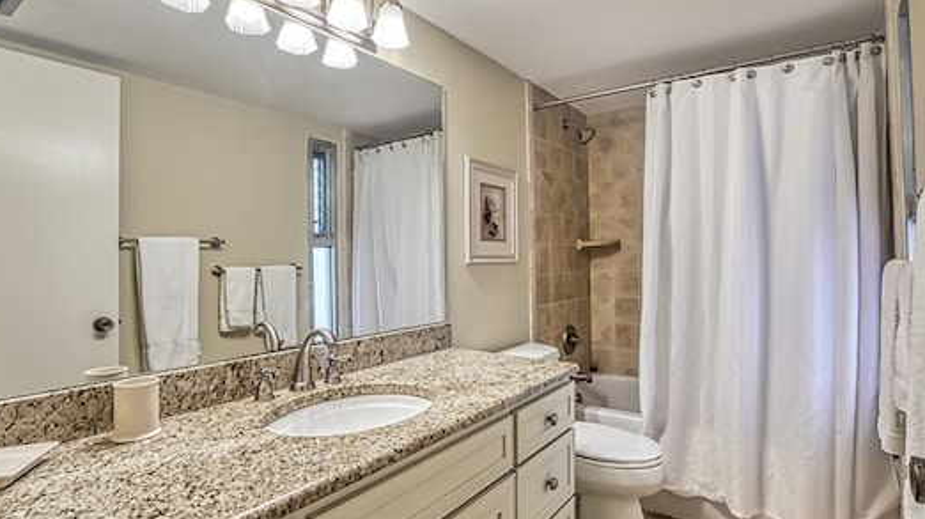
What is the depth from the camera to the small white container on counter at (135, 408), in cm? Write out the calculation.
Edges: (135, 376), (135, 441)
Physical size parallel to the image plane: about 13.2 cm
Apparent size = 441 - 376 = 65 px
Focal length: about 480 px
Distance from the camera = focal length * physical size / apparent size = 480 * 13.2 / 65 = 97.5 cm
